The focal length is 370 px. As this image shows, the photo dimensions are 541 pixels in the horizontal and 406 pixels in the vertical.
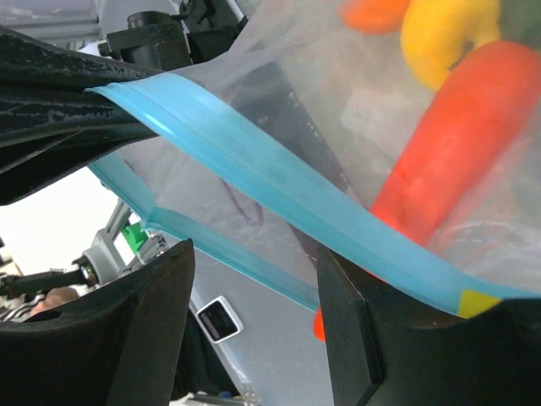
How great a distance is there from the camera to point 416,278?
0.317ft

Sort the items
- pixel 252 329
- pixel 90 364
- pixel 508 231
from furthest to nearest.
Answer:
pixel 252 329, pixel 508 231, pixel 90 364

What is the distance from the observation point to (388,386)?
0.065m

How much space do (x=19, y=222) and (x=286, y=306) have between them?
1.911 metres

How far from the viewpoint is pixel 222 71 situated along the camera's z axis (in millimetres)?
400

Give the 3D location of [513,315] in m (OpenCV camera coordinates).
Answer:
(0.023, 0.011, 0.034)

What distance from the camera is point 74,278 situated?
97.7cm

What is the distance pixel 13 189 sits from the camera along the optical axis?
4.74 inches

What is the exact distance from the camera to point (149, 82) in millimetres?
90

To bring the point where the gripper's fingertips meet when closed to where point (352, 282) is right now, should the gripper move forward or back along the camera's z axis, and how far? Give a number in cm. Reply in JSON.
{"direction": "back", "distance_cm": 5.4}

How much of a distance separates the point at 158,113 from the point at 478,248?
321 mm

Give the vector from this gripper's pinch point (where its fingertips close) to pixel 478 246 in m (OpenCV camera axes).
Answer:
(0.188, 0.020, 0.169)

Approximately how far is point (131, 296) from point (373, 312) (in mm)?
55

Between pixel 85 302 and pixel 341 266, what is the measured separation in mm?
68

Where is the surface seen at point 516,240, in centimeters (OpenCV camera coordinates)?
(19.9, 3.1, 29.5)

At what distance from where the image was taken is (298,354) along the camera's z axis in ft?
1.932

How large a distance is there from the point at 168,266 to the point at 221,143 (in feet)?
0.159

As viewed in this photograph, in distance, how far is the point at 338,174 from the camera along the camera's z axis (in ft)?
1.292

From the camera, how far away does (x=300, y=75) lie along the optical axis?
1.249ft

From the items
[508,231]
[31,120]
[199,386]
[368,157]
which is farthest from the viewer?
[199,386]

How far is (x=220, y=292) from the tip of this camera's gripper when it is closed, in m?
0.580

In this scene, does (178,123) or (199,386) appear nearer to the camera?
(178,123)

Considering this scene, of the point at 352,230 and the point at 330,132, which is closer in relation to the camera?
the point at 352,230

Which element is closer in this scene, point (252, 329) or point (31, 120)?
point (31, 120)

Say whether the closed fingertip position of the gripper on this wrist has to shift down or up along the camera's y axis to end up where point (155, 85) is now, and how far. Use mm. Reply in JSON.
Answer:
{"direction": "up", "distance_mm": 47}

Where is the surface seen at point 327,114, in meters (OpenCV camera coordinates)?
(0.059, -0.091, 0.379)

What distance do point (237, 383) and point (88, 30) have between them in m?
0.755
